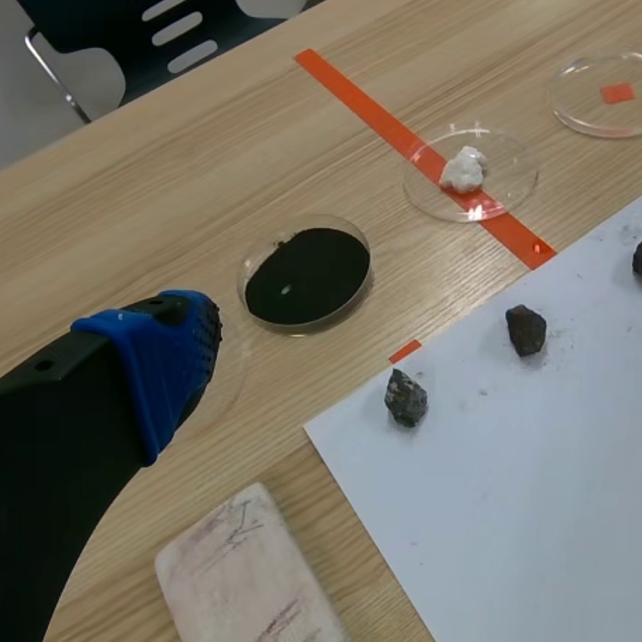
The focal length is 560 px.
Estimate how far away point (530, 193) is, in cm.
36.5
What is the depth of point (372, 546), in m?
0.26
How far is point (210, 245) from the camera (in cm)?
39.0
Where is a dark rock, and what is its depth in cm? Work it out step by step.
Location: (525, 324)
Endpoints: (523, 306), (532, 353)
Apparent size = √((532 − 523)² + (353 − 306)²) = 48 px
True size ≈ 2.5 cm
Depth = focal length × true size / apparent size = 560 × 2.5 / 48 = 29.2 cm
